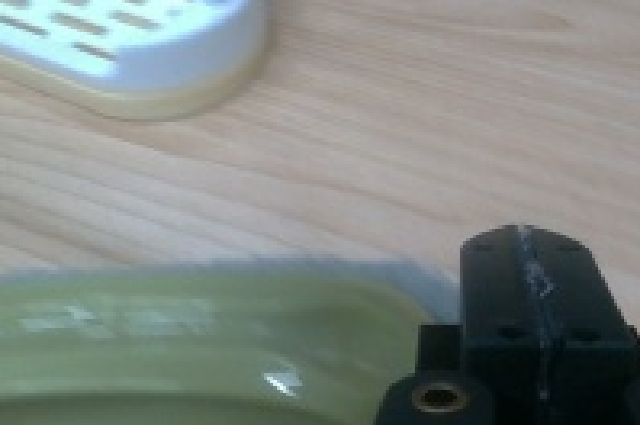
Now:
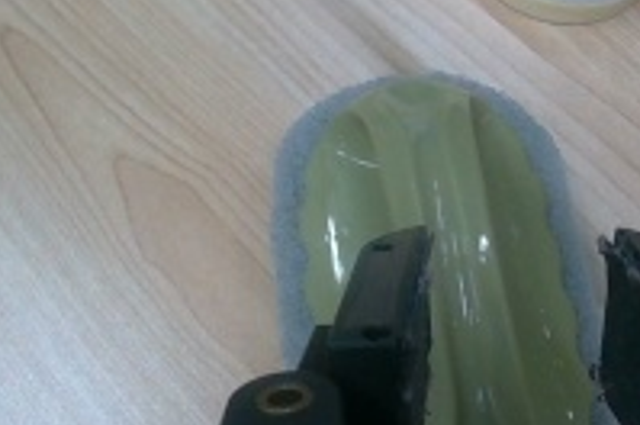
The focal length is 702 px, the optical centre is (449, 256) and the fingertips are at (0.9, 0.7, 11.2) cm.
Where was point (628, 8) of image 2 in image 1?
[251, 80]
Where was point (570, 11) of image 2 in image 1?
[183, 98]
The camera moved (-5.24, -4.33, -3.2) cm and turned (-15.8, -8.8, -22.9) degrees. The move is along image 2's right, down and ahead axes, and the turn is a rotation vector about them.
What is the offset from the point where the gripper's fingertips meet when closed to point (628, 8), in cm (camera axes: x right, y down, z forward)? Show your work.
Match in image 1: (251, 80)
Lens distortion: small
Without the rotation = (251, 80) rotated by (15.8, 8.8, 22.9) degrees = (476, -186)
Shift in y = -186 − 8 = -194 px
Pixels from centre = -186 − 256 = -442 px
Depth = (focal length × move down − pixels from centre × move ahead) / shift = (702 × (-4.33) − (-442) × (-3.2)) / (-194) = (-3039.66 − 1414.4) / (-194) = -4454.06 / (-194) = 23.0 cm
Right of the camera = (x − centre x) × depth / focal length = (628 − 449) × 23.0 / 702 = 5.9 cm
Down from the camera = (y − centre y) × depth / focal length = (8 − 256) × 23.0 / 702 = -8.1 cm
Offset = (right, down, depth) − fingertips = (5.9, -8.1, 23.0) − (0.9, 0.7, 11.2) = (5.0, -8.8, 11.8) cm
Would the fingertips close on that exact spot? no
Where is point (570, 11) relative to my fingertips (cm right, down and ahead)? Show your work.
Match in image 1: (183, 98)
Lens distortion: small
Without the rotation = (183, 98) rotated by (15.8, 8.8, 22.9) degrees = (401, -191)
Shift in y = -191 − 11 = -202 px
Pixels from centre = -191 − 256 = -447 px
Depth = (focal length × move down − pixels from centre × move ahead) / shift = (702 × (-4.33) − (-447) × (-3.2)) / (-202) = (-3039.66 − 1430.4) / (-202) = -4470.06 / (-202) = 22.1 cm
Right of the camera = (x − centre x) × depth / focal length = (570 − 449) × 22.1 / 702 = 3.8 cm
Down from the camera = (y − centre y) × depth / focal length = (11 − 256) × 22.1 / 702 = -7.7 cm
Offset = (right, down, depth) − fingertips = (3.8, -7.7, 22.1) − (0.9, 0.7, 11.2) = (2.9, -8.4, 10.9) cm
Would the fingertips close on that exact spot? no
